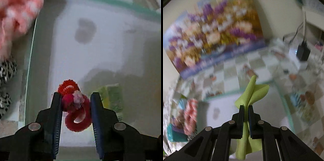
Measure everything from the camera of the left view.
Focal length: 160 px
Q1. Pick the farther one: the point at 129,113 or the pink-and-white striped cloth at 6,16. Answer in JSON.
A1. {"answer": "point at 129,113"}

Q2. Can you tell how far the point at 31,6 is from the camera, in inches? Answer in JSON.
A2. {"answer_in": 6.7}

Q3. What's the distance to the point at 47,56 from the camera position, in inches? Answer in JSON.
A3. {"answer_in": 7.9}

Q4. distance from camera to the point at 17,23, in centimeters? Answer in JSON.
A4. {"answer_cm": 17.1}

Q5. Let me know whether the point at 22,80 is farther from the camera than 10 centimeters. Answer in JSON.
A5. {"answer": true}

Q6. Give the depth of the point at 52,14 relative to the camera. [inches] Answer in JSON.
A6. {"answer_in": 8.5}

